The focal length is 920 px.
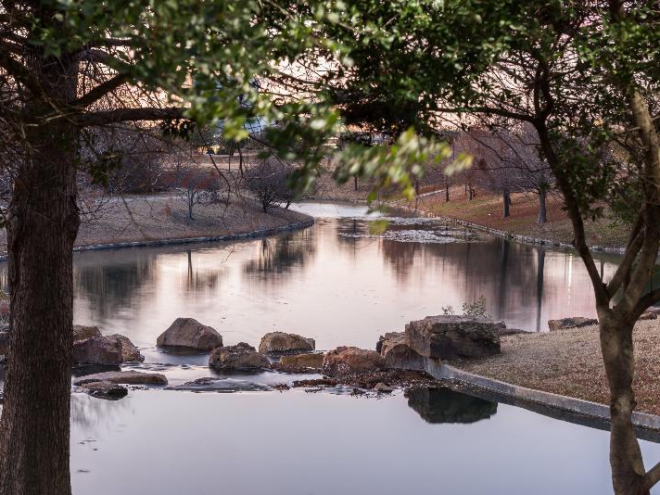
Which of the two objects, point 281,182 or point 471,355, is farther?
point 281,182

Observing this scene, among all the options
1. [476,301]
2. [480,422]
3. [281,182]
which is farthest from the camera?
[281,182]

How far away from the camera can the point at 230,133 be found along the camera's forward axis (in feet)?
12.1

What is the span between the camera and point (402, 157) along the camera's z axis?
12.2 feet

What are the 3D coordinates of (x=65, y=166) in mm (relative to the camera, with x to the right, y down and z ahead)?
(-2550, -781, 8891)

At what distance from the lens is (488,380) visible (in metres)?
16.9

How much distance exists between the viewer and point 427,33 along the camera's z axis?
585 centimetres

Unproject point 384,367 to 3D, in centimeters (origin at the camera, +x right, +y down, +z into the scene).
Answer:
(114, 253, 1941)

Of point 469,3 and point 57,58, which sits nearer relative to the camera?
point 469,3

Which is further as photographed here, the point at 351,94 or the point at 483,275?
the point at 483,275

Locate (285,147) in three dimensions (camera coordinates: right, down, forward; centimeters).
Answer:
(-19, -43, 395)

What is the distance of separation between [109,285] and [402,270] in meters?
12.4

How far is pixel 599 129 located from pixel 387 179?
448 centimetres

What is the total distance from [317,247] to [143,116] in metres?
40.0

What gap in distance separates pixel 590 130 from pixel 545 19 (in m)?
1.10

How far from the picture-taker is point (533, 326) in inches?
1046

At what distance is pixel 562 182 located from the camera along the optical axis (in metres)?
7.65

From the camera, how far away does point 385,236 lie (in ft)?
176

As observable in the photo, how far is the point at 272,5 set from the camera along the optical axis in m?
5.81

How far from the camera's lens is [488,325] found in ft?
61.3

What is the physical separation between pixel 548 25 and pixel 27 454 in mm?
6356

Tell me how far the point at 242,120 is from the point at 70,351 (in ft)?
20.5

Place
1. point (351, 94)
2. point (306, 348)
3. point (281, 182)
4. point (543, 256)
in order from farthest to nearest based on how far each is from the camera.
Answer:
point (281, 182) → point (543, 256) → point (306, 348) → point (351, 94)
